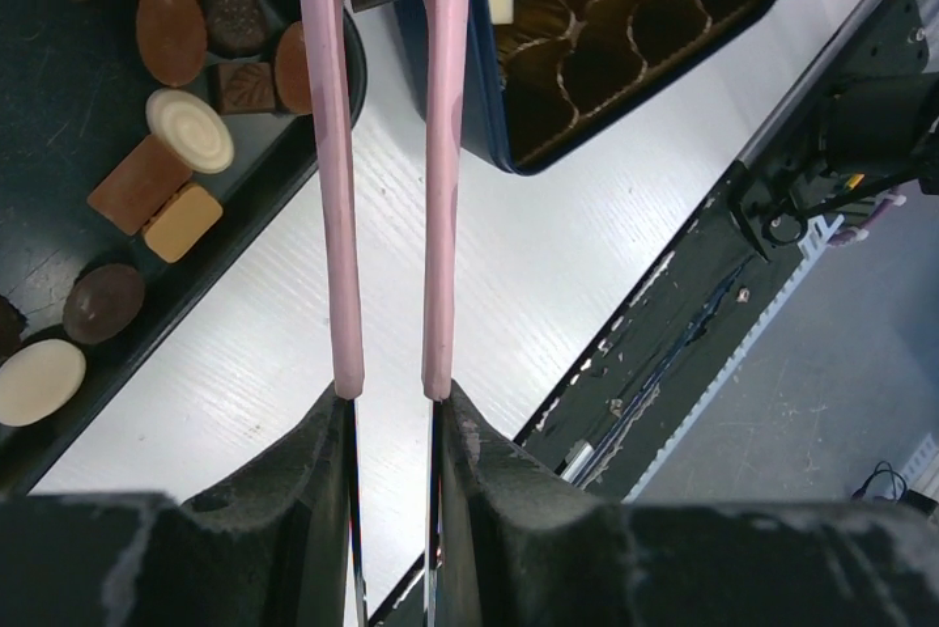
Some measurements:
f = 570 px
Input: The tan square located at x=191, y=211 — how long is it in cm?
Output: 3.1 centimetres
Input: What is the maximum extent of the chocolate located at x=106, y=293 in cm?
Output: 3.7 centimetres
Input: Please check if the tan square located at x=191, y=211's width goes beyond 3 centimetres. (Y/N)
Output: N
Input: Can you estimate how wide the chocolate located at x=106, y=293 actually is in cm?
Output: 2.4 centimetres
Input: Measure how far the chocolate located at x=106, y=293 and the tan square located at x=191, y=211 are from each other. Measure in cm.
Output: 4.7 centimetres
